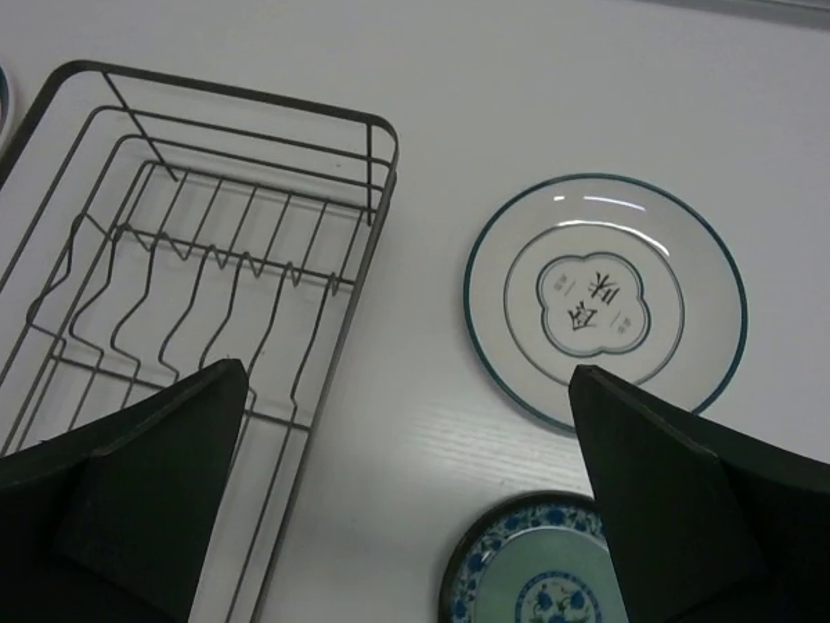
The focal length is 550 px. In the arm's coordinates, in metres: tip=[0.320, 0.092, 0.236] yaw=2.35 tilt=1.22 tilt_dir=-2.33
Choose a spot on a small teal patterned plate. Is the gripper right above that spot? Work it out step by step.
Small teal patterned plate: at (531, 564)
Going straight down, the gripper lands at: (434, 455)
Error right in the picture ~ 0.063 m
Error up in the picture ~ -0.069 m
Picture right, in the arm's axes = (cos(yaw), sin(yaw)) = (cos(2.35), sin(2.35)) = (-0.703, 0.711)
Picture up, in the arm's axes = (-sin(yaw), cos(yaw)) = (-0.711, -0.703)
Move = error right * picture right + error up * picture up = 0.063 * (-0.703, 0.711) + (-0.069) * (-0.711, -0.703) = (0.005, 0.093) m
Target = tip + move = (0.320, 0.092) + (0.005, 0.093) = (0.325, 0.185) m
Length of the move = sqrt(0.005**2 + 0.093**2) = 0.093 m
Lined up (within 0.02 m)? 0.093 >= 0.02, so no
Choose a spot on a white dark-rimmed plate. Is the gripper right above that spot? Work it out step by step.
White dark-rimmed plate: at (595, 269)
Going straight down, the gripper lands at: (434, 455)
Error right in the picture ~ 0.126 m
Error up in the picture ~ 0.135 m
Picture right, in the arm's axes = (cos(yaw), sin(yaw)) = (cos(2.35), sin(2.35)) = (-0.703, 0.711)
Picture up, in the arm's axes = (-sin(yaw), cos(yaw)) = (-0.711, -0.703)
Move = error right * picture right + error up * picture up = 0.126 * (-0.703, 0.711) + 0.135 * (-0.711, -0.703) = (-0.185, -0.005) m
Target = tip + move = (0.320, 0.092) + (-0.185, -0.005) = (0.135, 0.087) m
Length of the move = sqrt((-0.185)**2 + (-0.005)**2) = 0.185 m
Lined up (within 0.02 m)? 0.185 >= 0.02, so no
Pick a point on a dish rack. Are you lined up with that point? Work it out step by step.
Dish rack: at (165, 224)
Going straight down, the gripper lands at: (434, 455)
Error right in the picture ~ -0.220 m
Error up in the picture ~ 0.186 m
Picture right, in the arm's axes = (cos(yaw), sin(yaw)) = (cos(2.35), sin(2.35)) = (-0.703, 0.711)
Picture up, in the arm's axes = (-sin(yaw), cos(yaw)) = (-0.711, -0.703)
Move = error right * picture right + error up * picture up = -0.220 * (-0.703, 0.711) + 0.186 * (-0.711, -0.703) = (0.022, -0.287) m
Target = tip + move = (0.320, 0.092) + (0.022, -0.287) = (0.342, -0.195) m
Length of the move = sqrt(0.022**2 + (-0.287)**2) = 0.288 m
Lined up (within 0.02 m)? 0.288 >= 0.02, so no
